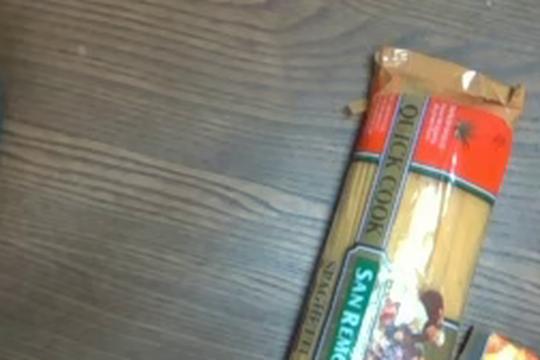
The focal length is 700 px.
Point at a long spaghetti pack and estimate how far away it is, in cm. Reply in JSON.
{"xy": [380, 335], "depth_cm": 37.2}
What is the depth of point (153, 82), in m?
0.431
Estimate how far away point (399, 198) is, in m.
0.387
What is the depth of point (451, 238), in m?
0.384
